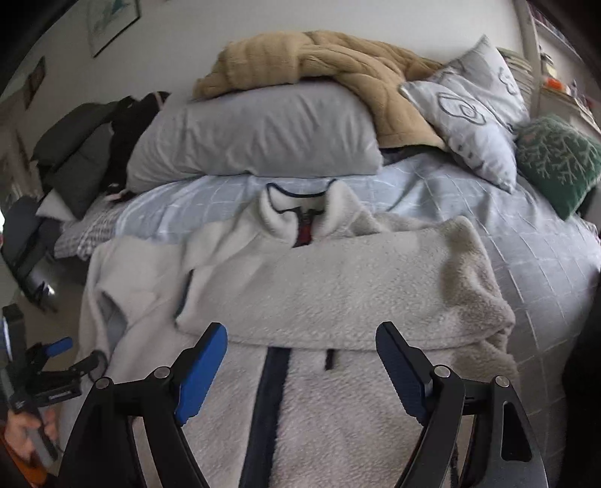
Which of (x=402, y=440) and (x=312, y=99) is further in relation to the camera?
(x=312, y=99)

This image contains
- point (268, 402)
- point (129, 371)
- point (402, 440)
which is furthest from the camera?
point (129, 371)

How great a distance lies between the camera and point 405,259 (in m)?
0.286

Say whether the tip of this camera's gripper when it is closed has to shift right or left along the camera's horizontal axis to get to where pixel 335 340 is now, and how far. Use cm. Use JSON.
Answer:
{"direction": "right", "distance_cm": 3.5}

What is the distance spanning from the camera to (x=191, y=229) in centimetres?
45.0

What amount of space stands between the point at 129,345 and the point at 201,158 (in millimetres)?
451

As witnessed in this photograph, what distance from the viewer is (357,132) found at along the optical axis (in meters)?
0.399

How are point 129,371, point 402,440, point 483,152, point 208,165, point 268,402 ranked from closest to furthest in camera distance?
point 402,440
point 268,402
point 129,371
point 483,152
point 208,165

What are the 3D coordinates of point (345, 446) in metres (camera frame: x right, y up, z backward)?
(0.042, -0.178, -0.168)

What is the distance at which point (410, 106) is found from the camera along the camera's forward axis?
1.245 feet

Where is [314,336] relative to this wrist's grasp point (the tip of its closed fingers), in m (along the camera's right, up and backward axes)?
(0.013, -0.046, -0.115)

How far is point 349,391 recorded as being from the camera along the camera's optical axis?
0.683ft

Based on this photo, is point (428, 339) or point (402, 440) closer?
point (402, 440)

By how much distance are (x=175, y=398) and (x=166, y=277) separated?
40.1 centimetres

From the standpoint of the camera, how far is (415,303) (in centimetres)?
24.3

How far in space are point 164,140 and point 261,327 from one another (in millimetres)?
589

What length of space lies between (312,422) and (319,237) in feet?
0.880

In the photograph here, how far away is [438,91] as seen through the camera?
1.228ft

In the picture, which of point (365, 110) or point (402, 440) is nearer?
point (402, 440)

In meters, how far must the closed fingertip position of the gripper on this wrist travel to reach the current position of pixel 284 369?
0.130

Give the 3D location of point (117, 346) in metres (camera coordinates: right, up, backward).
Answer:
(-0.318, -0.146, -0.283)

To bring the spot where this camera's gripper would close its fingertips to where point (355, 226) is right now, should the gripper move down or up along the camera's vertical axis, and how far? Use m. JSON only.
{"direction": "up", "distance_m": 0.091}

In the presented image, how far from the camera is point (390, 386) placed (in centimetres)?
20.1

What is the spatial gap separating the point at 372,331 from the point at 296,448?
0.490 feet

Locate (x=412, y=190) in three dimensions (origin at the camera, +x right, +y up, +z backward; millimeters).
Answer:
(226, 145, -421)

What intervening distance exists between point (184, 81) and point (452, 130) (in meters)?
1.133

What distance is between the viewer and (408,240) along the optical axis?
1.021 feet
